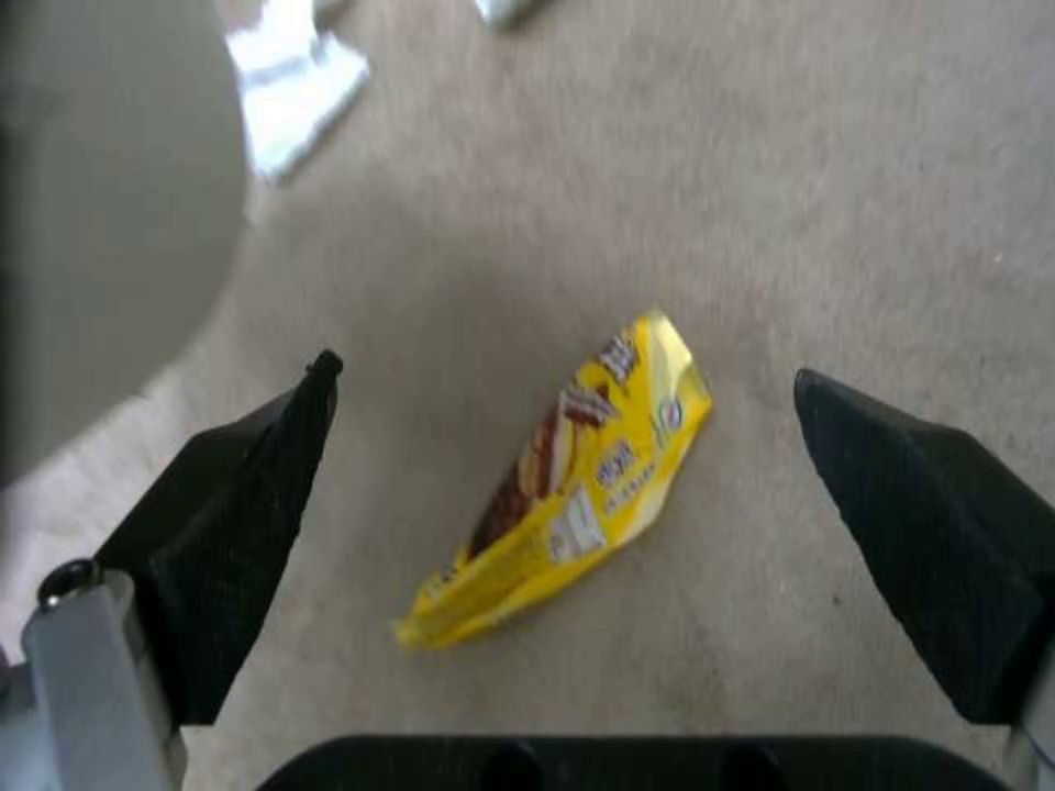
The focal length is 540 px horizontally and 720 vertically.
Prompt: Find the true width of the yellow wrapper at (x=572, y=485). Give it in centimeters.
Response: ~6.6 cm.

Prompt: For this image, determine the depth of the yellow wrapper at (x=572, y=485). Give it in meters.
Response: ~0.273 m.

